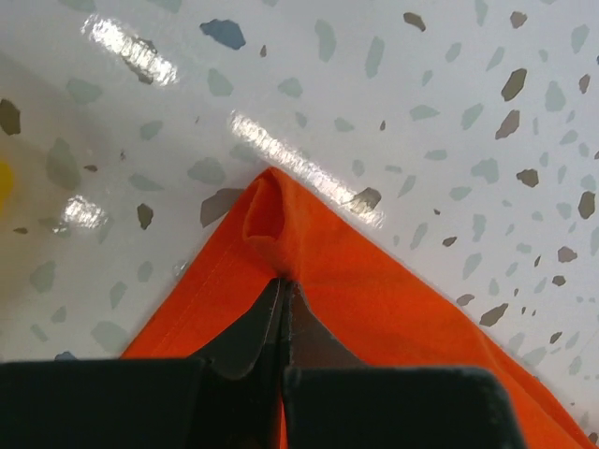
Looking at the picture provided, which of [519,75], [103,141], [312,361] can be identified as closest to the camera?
[312,361]

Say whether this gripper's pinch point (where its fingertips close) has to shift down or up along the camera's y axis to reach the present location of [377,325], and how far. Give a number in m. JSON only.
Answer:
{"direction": "down", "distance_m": 0.033}

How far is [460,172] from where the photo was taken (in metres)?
0.22

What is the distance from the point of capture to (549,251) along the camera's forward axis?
259 mm

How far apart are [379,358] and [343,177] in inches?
4.37

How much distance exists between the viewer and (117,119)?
0.16 m

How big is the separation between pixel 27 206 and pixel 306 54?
14.5cm

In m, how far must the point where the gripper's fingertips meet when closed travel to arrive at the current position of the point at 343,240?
0.06

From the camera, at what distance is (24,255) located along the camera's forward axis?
0.543 ft

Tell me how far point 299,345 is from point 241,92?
0.13 m

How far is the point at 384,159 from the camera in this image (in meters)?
0.20

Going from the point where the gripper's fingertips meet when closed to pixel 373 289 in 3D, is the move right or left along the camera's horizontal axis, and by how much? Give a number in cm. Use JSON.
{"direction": "right", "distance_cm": 4.6}

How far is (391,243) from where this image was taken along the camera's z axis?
21.9cm

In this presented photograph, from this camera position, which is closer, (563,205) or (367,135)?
(367,135)

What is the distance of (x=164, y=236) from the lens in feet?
0.59

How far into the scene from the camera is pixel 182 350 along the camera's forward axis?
17.7 cm

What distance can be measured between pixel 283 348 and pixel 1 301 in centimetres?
16.1

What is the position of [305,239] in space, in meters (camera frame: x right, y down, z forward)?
(0.000, 0.006, 0.177)

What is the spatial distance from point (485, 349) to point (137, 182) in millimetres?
241

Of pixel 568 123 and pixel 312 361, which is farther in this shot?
pixel 568 123

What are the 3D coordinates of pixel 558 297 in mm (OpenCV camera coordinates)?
(193, 54, 275)

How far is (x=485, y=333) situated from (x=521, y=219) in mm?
87

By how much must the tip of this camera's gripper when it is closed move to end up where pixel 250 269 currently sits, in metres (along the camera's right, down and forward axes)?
(-0.018, -0.004, 0.024)

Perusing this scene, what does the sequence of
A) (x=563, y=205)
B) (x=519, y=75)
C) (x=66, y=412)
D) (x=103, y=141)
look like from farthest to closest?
(x=563, y=205)
(x=519, y=75)
(x=103, y=141)
(x=66, y=412)

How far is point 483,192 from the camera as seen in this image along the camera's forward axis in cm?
22.8

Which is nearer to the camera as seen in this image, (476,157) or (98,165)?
(98,165)

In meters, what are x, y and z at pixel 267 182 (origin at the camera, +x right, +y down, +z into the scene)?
(-0.019, -0.022, 0.181)
